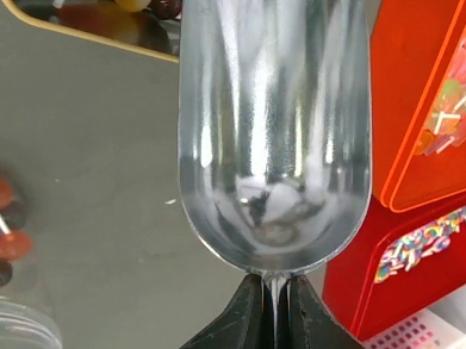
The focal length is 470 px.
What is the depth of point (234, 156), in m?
0.125
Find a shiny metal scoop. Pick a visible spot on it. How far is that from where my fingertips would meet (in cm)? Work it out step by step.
Where the fingertips would meet: at (278, 284), depth: about 14.9 cm
Shiny metal scoop: at (275, 64), depth: about 12.2 cm
Ahead = object depth - fingertip depth = 12.2 - 14.9 = -2.7 cm
Right of the fingertips: about 0.0 cm
Down from the fingertips: about -6.1 cm
Total distance = sqrt(ahead^2 + right^2 + down^2) = sqrt((-2.7)^2 + 0.0^2 + (-6.1)^2) = 6.7 cm
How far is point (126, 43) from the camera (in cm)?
15.8
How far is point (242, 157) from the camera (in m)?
0.125
